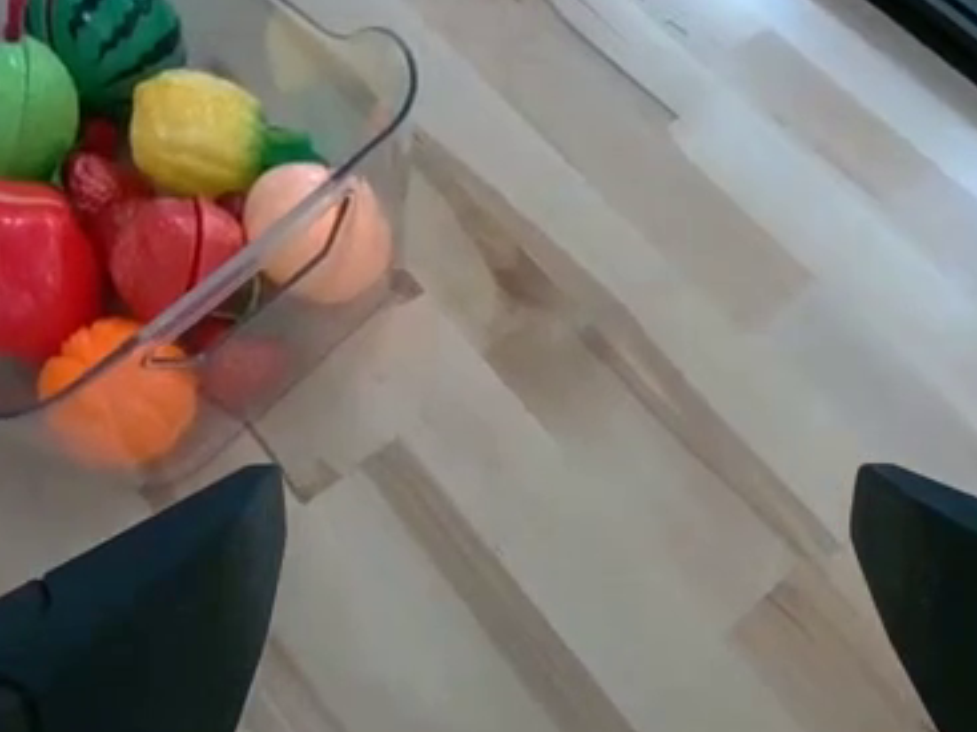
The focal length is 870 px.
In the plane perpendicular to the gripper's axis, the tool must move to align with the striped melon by 172 mm to the left and 62 mm up.
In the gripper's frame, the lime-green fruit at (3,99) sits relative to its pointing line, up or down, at 32 mm up.
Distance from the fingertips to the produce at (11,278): 259 mm.
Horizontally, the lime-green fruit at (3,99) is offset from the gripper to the left.
